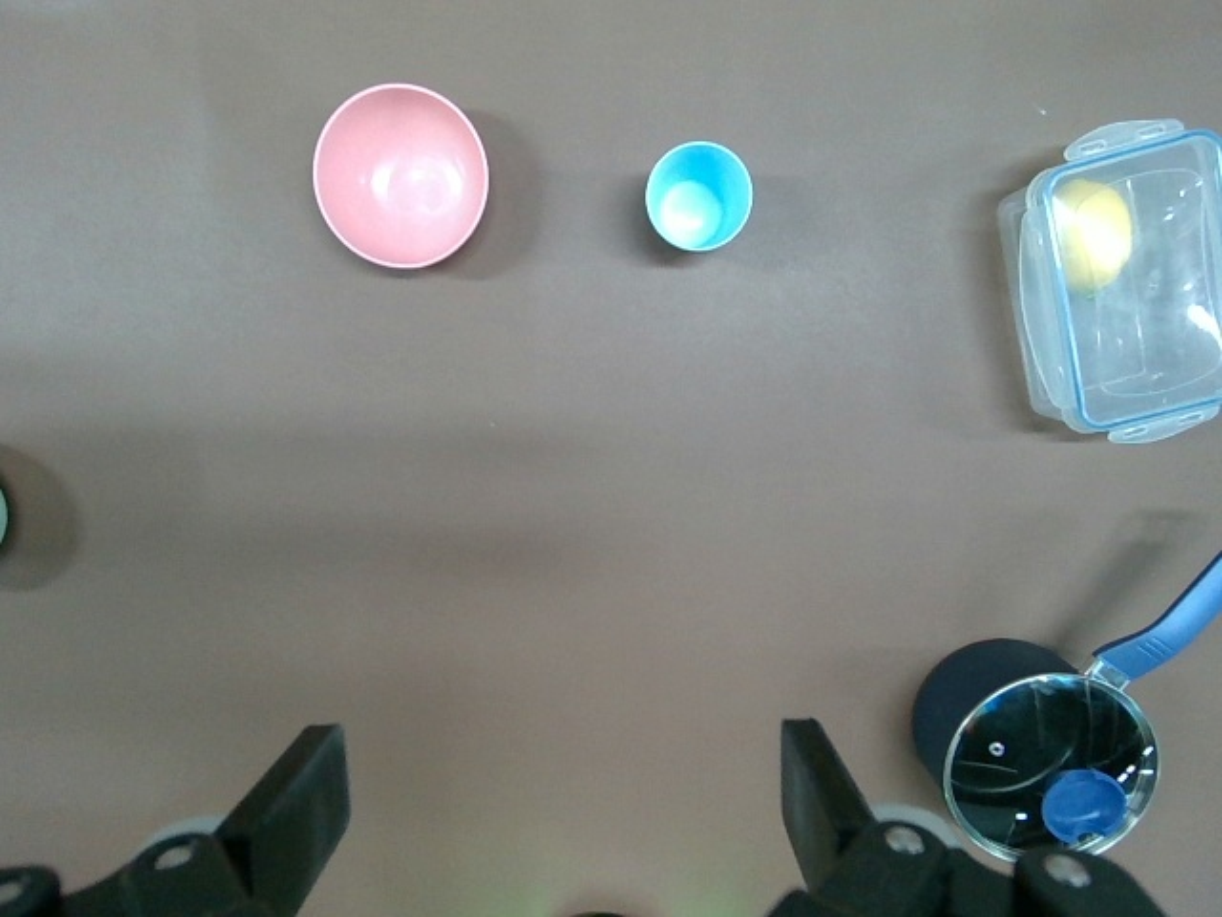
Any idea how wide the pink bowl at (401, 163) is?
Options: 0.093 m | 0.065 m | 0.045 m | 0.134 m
0.134 m
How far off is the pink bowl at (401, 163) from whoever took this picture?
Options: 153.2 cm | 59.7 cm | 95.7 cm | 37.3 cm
59.7 cm
